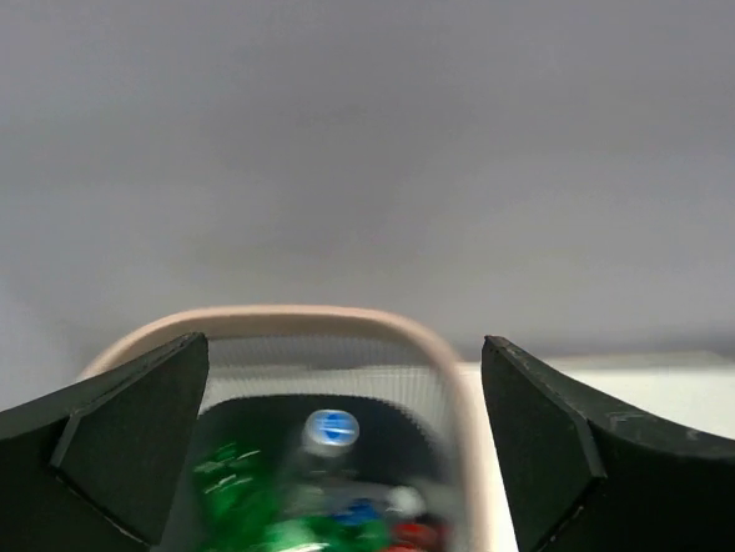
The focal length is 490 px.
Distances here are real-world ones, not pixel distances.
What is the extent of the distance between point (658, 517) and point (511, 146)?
1.239ft

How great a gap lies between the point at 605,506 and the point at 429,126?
350 millimetres

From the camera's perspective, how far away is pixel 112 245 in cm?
48.0

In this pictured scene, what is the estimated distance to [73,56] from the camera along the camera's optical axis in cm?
33.9

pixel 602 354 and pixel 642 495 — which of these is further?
pixel 602 354

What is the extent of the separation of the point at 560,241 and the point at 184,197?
36.2 centimetres

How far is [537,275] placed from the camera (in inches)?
20.80

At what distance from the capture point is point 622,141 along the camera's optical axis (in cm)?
40.1

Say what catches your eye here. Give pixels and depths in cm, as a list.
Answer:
- blue-capped bottle (331, 428): 39.9 cm

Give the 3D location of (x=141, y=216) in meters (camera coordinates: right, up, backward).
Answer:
(-0.211, 0.055, -0.453)

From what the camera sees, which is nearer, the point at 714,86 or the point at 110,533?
the point at 110,533

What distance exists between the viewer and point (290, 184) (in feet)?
1.404

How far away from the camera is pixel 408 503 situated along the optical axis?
375 mm

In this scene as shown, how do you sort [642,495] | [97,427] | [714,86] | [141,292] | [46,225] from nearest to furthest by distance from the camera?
1. [642,495]
2. [97,427]
3. [714,86]
4. [46,225]
5. [141,292]

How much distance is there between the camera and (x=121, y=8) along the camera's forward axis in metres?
0.317

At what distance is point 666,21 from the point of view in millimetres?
331

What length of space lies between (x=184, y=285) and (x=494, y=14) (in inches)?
15.52

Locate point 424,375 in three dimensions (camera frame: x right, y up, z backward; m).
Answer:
(0.037, -0.063, -0.312)
